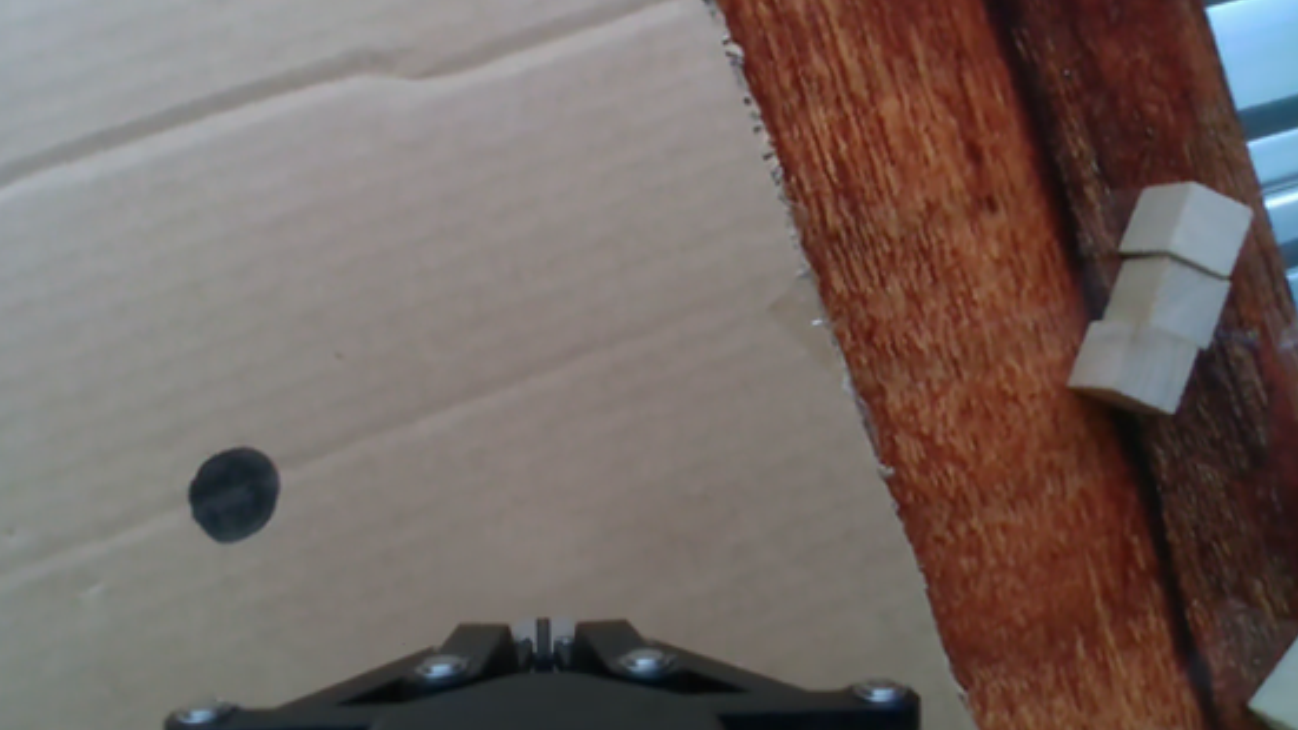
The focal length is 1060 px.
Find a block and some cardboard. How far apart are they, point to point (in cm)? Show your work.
Block: at (1186, 224), depth ~ 27.9 cm
Cardboard: at (307, 196), depth ~ 26.1 cm
Offset in the image plane ~ 22.5 cm
Depth offset = 27.9 - 26.1 = 1.8 cm
Total distance = sqrt(offset in the image plane**2 + depth offset**2) = sqrt(22.5**2 + 1.8**2) = 22.6 cm
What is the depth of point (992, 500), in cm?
29.5
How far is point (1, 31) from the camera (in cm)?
25.1
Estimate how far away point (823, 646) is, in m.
0.282
